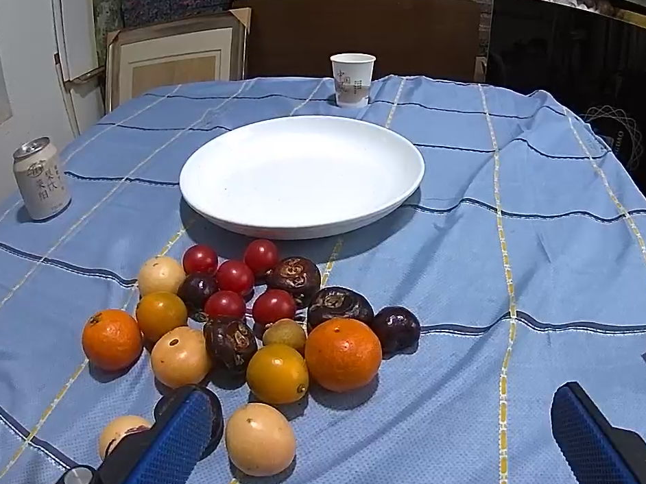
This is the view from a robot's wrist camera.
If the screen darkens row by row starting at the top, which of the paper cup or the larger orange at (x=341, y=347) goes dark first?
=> The paper cup
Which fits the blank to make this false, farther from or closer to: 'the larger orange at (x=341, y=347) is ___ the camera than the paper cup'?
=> Farther from
